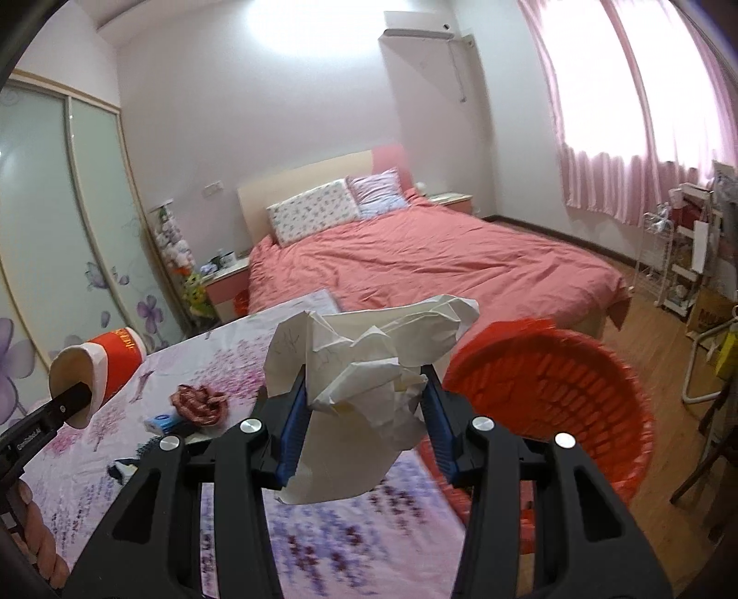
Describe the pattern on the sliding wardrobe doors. The doors are decorated with purple flowers.
What depth does the camera see the red basket at 553,392 at? Answer in a sentence. The distance between the lens and the red basket at 553,392 is 13.6 inches.
So how far is the crumpled white paper at 364,363 from the red basket at 553,392? Answer in a sentence. Between the crumpled white paper at 364,363 and the red basket at 553,392, the distance is 15.4 inches.
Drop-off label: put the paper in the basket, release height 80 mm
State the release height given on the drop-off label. 80 mm
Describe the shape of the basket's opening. The basket has a wide, round opening.
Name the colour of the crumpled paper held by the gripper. White
